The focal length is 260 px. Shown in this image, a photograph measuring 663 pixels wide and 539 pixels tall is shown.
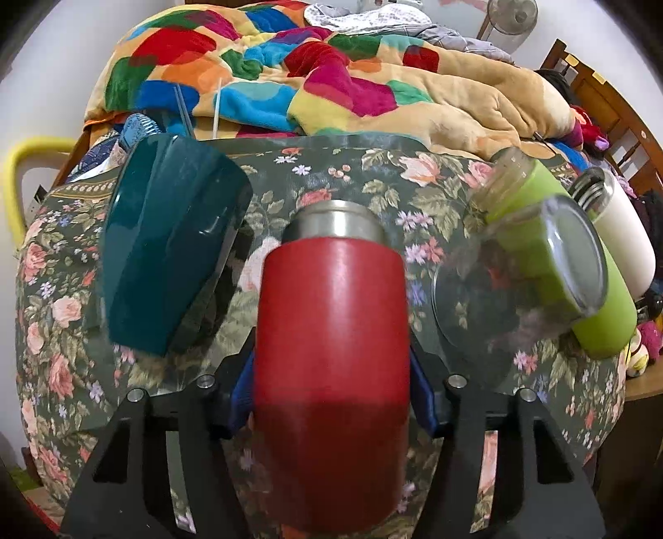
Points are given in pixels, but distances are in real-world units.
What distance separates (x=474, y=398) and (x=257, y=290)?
113 mm

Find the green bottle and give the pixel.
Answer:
[609, 319]

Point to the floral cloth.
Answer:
(61, 290)

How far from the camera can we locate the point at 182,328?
0.09 m

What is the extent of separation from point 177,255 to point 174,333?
0.03 metres

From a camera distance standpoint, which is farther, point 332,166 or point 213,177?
point 332,166

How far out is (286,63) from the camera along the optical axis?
1.247ft

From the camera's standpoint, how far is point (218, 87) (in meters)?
0.29

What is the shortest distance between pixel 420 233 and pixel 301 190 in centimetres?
7.9

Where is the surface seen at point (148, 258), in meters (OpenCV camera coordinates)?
(-0.066, -0.003, 0.074)

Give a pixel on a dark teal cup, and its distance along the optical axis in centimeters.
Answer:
(165, 253), 7.8 centimeters

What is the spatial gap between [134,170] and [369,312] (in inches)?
4.12

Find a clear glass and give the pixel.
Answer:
[517,286]

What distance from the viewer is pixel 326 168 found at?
0.16 metres

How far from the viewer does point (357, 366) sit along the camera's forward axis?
0.07m

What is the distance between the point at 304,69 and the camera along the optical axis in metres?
0.35

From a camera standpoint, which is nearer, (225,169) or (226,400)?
(226,400)

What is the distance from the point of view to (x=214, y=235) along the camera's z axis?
0.10m

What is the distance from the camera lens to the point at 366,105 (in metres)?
0.32

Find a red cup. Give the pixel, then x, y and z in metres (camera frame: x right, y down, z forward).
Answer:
(332, 356), at (0.000, 0.025, 0.069)

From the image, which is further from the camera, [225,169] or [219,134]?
[219,134]

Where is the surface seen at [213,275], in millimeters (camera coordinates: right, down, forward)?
(-51, 4, 102)
